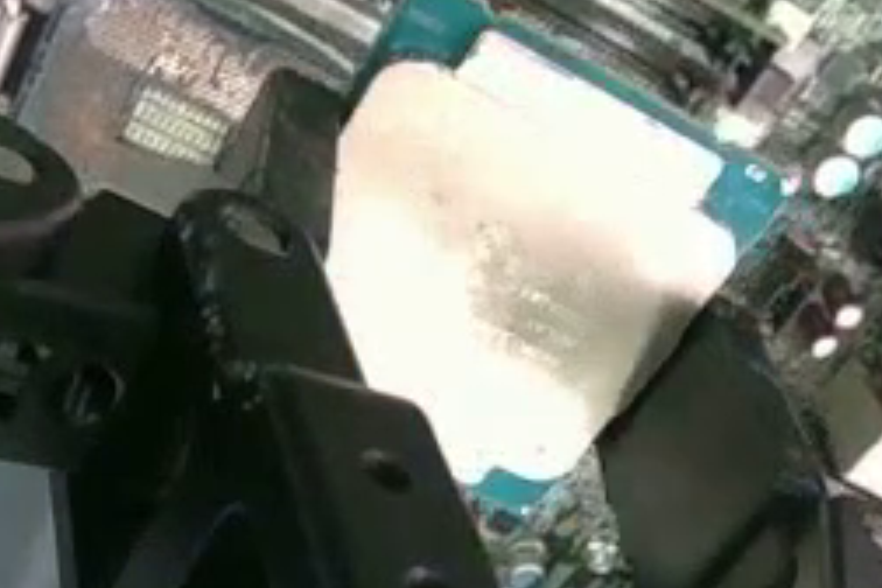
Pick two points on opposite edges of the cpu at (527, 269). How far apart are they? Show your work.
True span ≈ 4.2 cm
Edges: (338, 149), (663, 356)
Apparent span = √((663 - 338)² + (356 - 149)²) = 385 px
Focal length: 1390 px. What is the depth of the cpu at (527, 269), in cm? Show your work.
Distance = focal length × true span / apparent span = 1390 × 4.2 / 385 = 15.2 cm
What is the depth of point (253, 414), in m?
0.089
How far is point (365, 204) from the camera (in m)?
0.140
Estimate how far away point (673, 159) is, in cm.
13.9
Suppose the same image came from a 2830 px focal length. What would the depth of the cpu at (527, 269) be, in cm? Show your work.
Distance = focal length × true span / apparent span = 2830 × 4.2 / 385 = 30.9 cm
